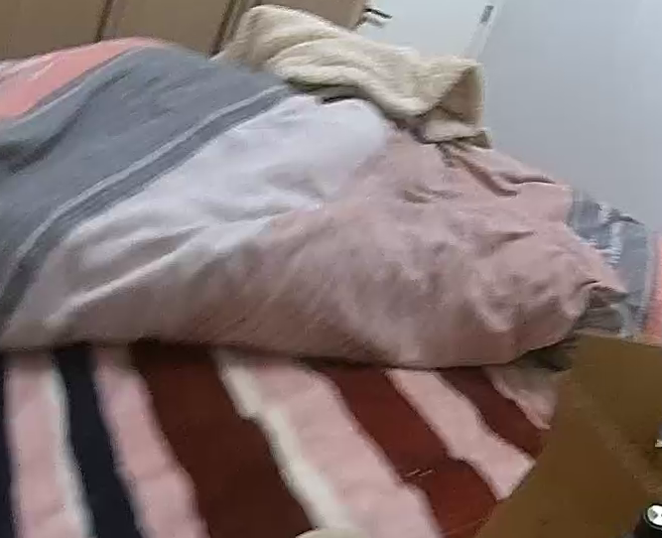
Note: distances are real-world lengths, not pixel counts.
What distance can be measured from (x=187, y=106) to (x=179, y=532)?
0.44 m

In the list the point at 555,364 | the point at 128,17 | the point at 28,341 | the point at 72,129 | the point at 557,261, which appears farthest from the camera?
the point at 128,17

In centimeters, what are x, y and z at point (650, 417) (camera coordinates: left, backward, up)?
(-20.9, -35.1, -8.7)

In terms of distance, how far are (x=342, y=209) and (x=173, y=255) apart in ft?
0.59

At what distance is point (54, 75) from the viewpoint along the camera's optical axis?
608 mm

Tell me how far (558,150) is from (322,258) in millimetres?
2387

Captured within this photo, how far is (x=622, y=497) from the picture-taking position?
21.8 cm

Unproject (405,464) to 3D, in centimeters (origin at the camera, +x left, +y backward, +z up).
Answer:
(-5.4, -42.2, -14.0)

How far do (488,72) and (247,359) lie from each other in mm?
2864

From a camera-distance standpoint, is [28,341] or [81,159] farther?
[81,159]

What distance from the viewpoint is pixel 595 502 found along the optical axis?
0.24 meters

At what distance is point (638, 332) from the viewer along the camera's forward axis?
2.251ft

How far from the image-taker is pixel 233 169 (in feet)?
1.92

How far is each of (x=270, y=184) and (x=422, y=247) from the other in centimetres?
16.0

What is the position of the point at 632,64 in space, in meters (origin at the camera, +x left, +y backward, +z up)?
(-1.232, -2.294, 0.957)

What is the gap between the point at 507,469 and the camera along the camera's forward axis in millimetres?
451

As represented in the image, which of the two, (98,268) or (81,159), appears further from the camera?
(81,159)

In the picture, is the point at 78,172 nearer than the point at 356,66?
Yes

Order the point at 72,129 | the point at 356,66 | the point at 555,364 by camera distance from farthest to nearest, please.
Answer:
1. the point at 356,66
2. the point at 555,364
3. the point at 72,129

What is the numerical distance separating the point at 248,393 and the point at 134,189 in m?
0.19

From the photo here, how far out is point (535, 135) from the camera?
2715mm

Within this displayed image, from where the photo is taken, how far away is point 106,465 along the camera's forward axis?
1.116ft

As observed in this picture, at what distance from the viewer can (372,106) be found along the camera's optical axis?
2.882 ft
